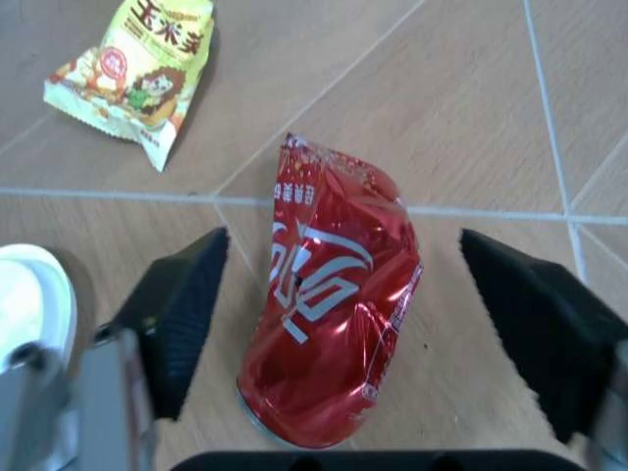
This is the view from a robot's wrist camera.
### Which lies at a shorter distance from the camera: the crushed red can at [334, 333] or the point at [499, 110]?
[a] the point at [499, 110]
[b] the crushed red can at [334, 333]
[b]

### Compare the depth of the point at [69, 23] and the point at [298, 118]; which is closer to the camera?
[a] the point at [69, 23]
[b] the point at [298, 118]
[b]

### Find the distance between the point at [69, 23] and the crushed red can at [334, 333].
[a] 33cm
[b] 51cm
[a]

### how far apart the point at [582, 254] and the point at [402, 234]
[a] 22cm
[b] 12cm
[b]

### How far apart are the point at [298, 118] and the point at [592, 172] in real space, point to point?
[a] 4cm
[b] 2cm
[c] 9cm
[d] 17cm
[d]

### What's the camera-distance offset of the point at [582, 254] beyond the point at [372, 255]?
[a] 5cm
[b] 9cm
[a]

